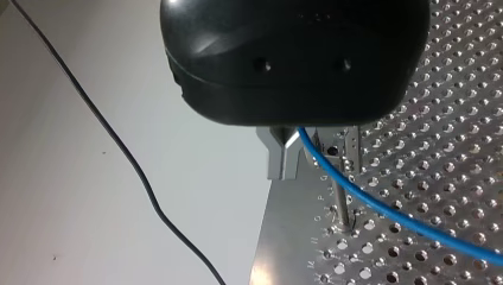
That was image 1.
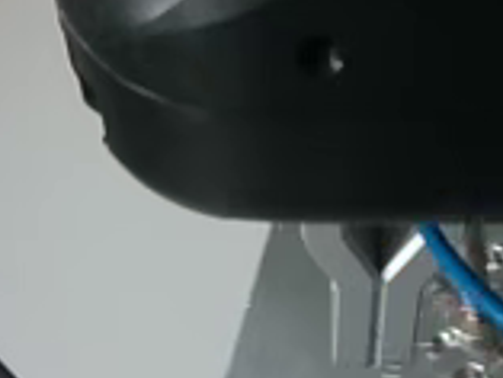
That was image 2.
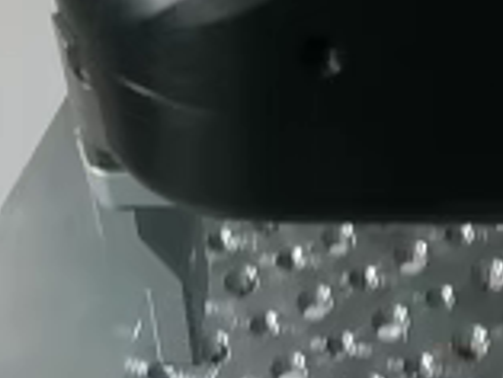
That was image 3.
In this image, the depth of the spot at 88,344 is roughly 24.4 cm.
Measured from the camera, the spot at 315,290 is 24.7 cm away.
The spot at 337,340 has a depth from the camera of 23.8 cm.
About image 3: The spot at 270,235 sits 25.8 cm from the camera.
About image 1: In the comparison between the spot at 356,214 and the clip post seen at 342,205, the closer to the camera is the clip post seen at 342,205.
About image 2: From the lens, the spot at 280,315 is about 29.5 cm away.
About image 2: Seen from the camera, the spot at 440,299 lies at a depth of 28.2 cm.
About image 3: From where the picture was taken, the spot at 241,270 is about 25.3 cm away.
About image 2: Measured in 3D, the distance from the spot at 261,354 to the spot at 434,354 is 5.2 cm.
